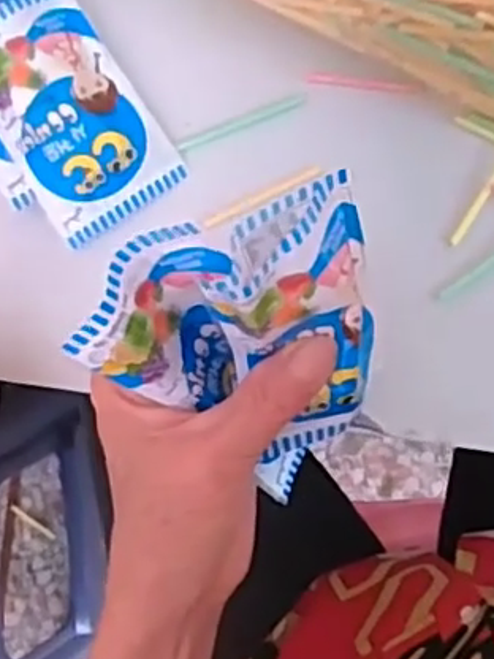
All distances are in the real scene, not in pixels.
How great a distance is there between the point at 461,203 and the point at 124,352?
0.207 metres

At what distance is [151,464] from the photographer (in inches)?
12.07

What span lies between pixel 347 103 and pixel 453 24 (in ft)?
0.214

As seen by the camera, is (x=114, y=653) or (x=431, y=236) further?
(x=431, y=236)

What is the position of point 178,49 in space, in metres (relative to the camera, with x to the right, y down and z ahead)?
(-0.032, -0.130, 0.432)

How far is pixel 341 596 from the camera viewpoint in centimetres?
50.3

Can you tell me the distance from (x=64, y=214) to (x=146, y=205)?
0.038 meters

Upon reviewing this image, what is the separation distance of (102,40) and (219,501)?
23.4 cm

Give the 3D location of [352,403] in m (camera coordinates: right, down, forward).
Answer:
(0.037, 0.026, 0.318)

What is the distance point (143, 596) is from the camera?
1.023 feet

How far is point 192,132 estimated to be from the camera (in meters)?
0.431

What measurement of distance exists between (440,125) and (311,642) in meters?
0.276

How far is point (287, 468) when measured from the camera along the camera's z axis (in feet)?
1.231

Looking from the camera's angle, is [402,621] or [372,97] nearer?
[372,97]

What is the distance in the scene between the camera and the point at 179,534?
302 millimetres

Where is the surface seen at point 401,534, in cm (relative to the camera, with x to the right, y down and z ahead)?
(11.2, 14.9, 64.8)

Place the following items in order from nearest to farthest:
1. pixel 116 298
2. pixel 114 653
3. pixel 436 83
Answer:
1. pixel 116 298
2. pixel 114 653
3. pixel 436 83

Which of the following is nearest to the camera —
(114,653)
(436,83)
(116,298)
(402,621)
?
(116,298)

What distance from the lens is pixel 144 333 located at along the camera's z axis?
0.940 ft

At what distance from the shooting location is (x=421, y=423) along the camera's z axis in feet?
1.386

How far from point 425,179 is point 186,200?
112mm

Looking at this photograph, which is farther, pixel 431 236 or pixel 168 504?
pixel 431 236

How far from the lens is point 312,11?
15.38 inches
